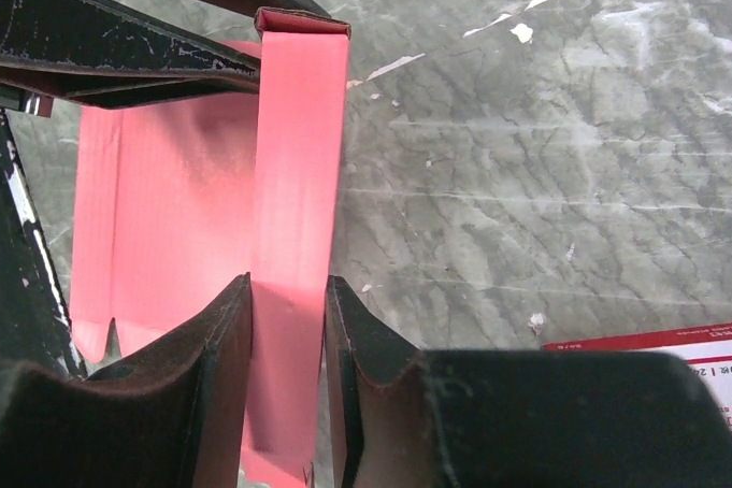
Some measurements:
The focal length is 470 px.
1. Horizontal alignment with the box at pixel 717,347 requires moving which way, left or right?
right
